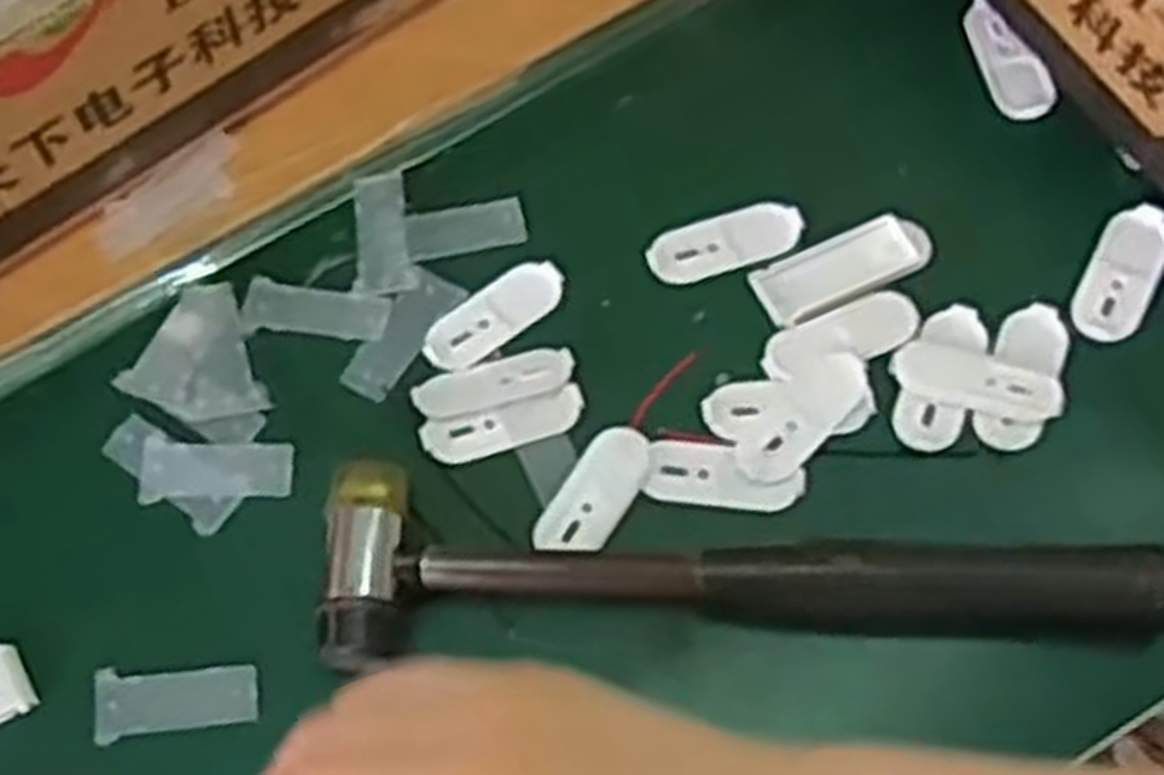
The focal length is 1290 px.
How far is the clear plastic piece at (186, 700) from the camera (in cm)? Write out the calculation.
Edges: (93, 707), (258, 702)
True size ≈ 4.9 cm
Size in pixels = √((258 - 93)² + (707 - 702)²) = 165 px
Depth = focal length × true size / size in pixels = 1290 × 4.9 / 165 = 38.3 cm
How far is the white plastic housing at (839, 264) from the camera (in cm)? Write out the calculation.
Edges: (761, 305), (925, 231)
True size ≈ 5.7 cm
Size in pixels = √((925 - 761)² + (305 - 231)²) = 180 px
Depth = focal length × true size / size in pixels = 1290 × 5.7 / 180 = 40.9 cm
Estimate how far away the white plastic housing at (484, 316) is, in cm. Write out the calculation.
Edges: (429, 363), (559, 270)
True size ≈ 5.2 cm
Size in pixels = √((559 - 429)² + (363 - 270)²) = 160 px
Depth = focal length × true size / size in pixels = 1290 × 5.2 / 160 = 41.9 cm
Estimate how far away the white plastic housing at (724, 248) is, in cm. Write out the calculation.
Edges: (648, 268), (803, 219)
True size ≈ 5.3 cm
Size in pixels = √((803 - 648)² + (268 - 219)²) = 163 px
Depth = focal length × true size / size in pixels = 1290 × 5.3 / 163 = 41.9 cm
